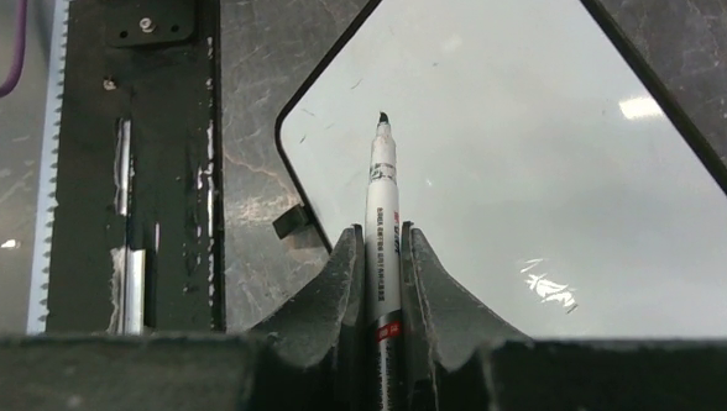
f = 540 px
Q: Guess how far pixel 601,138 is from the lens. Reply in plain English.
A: The camera depth at pixel 601,138 is 8.6 inches.
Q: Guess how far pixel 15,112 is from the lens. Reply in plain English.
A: The camera depth at pixel 15,112 is 16.2 inches.
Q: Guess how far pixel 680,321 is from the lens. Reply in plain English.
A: The camera depth at pixel 680,321 is 8.3 inches.
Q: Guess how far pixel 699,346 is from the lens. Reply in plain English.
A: The camera depth at pixel 699,346 is 1.4 inches.
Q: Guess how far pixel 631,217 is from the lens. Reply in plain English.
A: The camera depth at pixel 631,217 is 8.5 inches.
